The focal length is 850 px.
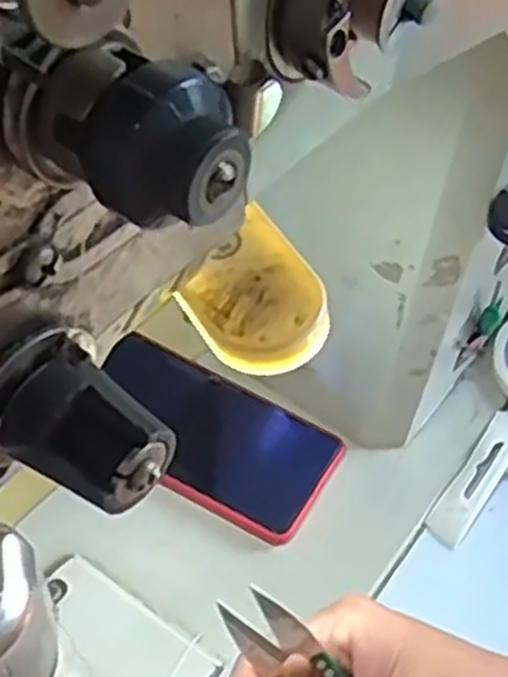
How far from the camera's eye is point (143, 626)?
1.433ft

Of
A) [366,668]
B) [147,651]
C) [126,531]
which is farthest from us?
[126,531]

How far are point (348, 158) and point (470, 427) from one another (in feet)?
0.741

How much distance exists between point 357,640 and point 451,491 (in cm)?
22.8

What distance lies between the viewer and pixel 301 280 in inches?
9.02

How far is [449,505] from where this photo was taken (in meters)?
0.489

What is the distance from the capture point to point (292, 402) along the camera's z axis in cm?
53.2

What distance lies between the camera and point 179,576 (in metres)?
0.462

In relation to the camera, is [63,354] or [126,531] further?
[126,531]

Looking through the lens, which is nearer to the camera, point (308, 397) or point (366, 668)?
point (366, 668)

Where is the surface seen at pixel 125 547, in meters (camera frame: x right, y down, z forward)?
(-0.069, 0.114, 0.472)

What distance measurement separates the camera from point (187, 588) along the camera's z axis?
0.457 m

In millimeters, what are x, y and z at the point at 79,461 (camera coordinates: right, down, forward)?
(-30, 21, 152)

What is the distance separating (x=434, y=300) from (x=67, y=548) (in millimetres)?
235

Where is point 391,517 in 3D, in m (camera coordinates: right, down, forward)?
(0.080, 0.104, 0.485)

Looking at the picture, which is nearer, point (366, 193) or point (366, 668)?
point (366, 668)

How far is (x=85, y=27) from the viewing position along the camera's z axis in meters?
0.104

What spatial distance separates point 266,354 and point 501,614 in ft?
0.997

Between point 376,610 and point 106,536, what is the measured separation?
0.727 feet

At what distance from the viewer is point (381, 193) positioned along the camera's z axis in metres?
0.379

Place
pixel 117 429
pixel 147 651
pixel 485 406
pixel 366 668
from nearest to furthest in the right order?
pixel 117 429 → pixel 366 668 → pixel 147 651 → pixel 485 406

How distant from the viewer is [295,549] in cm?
47.3

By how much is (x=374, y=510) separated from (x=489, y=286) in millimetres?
145
